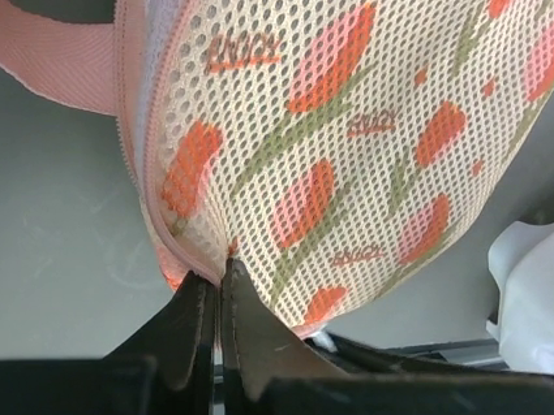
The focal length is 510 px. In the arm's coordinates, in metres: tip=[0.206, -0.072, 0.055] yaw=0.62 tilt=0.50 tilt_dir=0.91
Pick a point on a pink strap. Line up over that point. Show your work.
Pink strap: pixel (61, 61)
Going straight down, the gripper lands at: (157, 182)
Error right in the image ≈ -0.024 m
Error up in the image ≈ 0.055 m
Image right, in the arm's axes = (cos(yaw), sin(yaw)) = (cos(0.62), sin(0.62)) = (0.814, 0.581)
Image up, in the arm's axes = (-sin(yaw), cos(yaw)) = (-0.581, 0.814)
Move = error right * image right + error up * image up = -0.024 * (0.814, 0.581) + 0.055 * (-0.581, 0.814) = (-0.051, 0.031) m
Target = tip + move = (0.206, -0.072) + (-0.051, 0.031) = (0.155, -0.041) m
Distance to move = sqrt((-0.051)^2 + 0.031^2) = 0.060 m
Lined up to begin with (within 0.02 m)? 0.060 >= 0.02, so no
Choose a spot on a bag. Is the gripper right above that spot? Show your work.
Bag: pixel (326, 69)
Going straight down, the gripper lands at: (157, 182)
Error right in the image ≈ 0.034 m
Error up in the image ≈ 0.054 m
Image right, in the arm's axes = (cos(yaw), sin(yaw)) = (cos(0.62), sin(0.62)) = (0.814, 0.581)
Image up, in the arm's axes = (-sin(yaw), cos(yaw)) = (-0.581, 0.814)
Move = error right * image right + error up * image up = 0.034 * (0.814, 0.581) + 0.054 * (-0.581, 0.814) = (-0.004, 0.064) m
Target = tip + move = (0.206, -0.072) + (-0.004, 0.064) = (0.202, -0.008) m
Distance to move = sqrt((-0.004)^2 + 0.064^2) = 0.064 m
Lined up (within 0.02 m)? 0.064 >= 0.02, so no
